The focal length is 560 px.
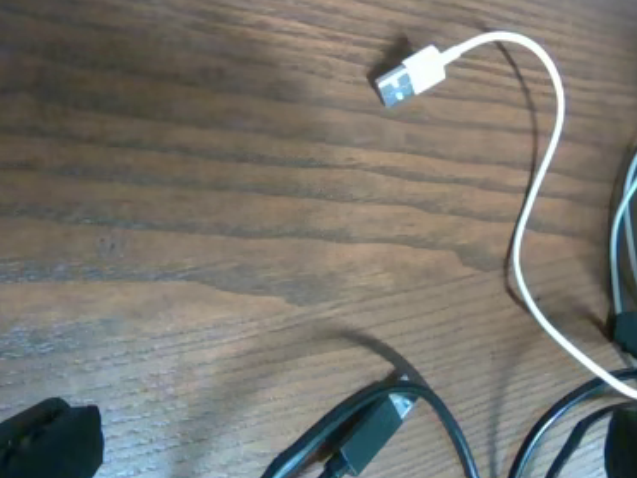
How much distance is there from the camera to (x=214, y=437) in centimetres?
17.5

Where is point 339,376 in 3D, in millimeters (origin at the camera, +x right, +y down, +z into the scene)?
(8, 49, 198)

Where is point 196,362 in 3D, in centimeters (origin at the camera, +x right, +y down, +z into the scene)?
(-3.7, 3.8, 17.3)

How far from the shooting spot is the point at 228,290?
0.589ft

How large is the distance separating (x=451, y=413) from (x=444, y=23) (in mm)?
163

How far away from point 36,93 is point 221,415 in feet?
0.352

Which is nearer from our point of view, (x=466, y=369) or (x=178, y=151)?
(x=178, y=151)

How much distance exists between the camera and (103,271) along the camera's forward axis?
16.1 centimetres

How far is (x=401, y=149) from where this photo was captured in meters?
0.218

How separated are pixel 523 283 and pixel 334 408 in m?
0.107

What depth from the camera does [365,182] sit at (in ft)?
0.684

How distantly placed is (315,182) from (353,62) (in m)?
0.050

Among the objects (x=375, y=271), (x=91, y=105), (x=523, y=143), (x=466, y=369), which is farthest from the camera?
(x=523, y=143)

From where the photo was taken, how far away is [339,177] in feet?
0.666

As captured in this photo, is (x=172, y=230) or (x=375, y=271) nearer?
(x=172, y=230)

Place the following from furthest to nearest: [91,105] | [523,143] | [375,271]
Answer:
[523,143] > [375,271] > [91,105]

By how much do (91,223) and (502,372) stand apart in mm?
177

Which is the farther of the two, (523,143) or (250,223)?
(523,143)

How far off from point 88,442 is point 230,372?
0.262ft

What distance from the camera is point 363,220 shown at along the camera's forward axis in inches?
8.16

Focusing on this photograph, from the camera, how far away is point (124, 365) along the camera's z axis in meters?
0.163

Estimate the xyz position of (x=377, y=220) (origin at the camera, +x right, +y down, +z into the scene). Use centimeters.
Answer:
(2.3, -0.7, 21.0)

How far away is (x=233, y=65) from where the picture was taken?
0.184 meters
